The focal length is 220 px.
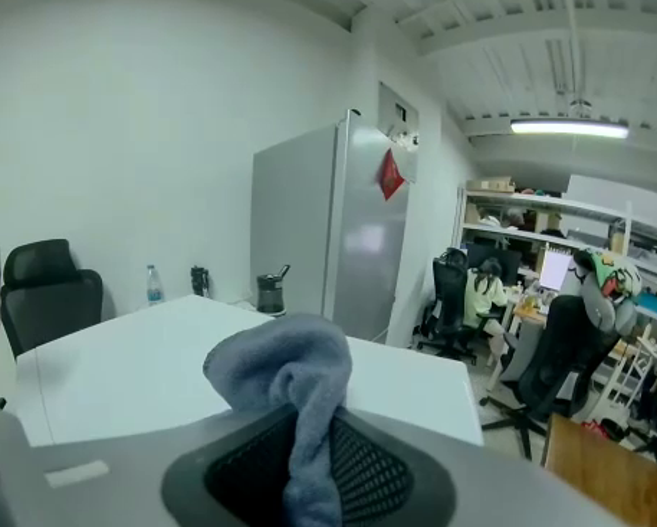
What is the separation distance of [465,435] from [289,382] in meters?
0.14

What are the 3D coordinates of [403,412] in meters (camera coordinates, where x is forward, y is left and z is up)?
(0.140, -0.060, -0.113)

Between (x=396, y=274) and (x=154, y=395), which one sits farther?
(x=396, y=274)

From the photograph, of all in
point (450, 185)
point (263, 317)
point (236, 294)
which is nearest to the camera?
point (263, 317)

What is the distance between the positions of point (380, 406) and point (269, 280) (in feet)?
1.53

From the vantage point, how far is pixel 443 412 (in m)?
0.14

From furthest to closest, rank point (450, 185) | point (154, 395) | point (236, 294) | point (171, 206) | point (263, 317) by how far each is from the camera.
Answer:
point (450, 185) → point (236, 294) → point (171, 206) → point (263, 317) → point (154, 395)

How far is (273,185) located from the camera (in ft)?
2.88

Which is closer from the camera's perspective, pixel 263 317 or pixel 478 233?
pixel 263 317

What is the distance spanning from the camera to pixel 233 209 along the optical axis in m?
1.04

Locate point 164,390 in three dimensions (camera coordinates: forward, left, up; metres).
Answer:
(0.132, 0.137, -0.101)

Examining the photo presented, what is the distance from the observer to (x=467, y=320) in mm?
1676

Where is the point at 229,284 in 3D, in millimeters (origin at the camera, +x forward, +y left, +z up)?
(1083, 526, -101)

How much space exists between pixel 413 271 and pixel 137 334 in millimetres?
1842

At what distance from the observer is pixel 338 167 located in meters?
0.66

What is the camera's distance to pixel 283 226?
2.777 feet

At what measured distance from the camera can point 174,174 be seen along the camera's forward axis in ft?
2.76

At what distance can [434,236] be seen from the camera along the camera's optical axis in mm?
2325

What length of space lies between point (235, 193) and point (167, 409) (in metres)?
1.09

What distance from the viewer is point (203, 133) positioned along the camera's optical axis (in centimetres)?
88.5

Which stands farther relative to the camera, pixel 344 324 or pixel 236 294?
pixel 236 294

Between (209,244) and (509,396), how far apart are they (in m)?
2.48

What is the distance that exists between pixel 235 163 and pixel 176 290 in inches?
27.11
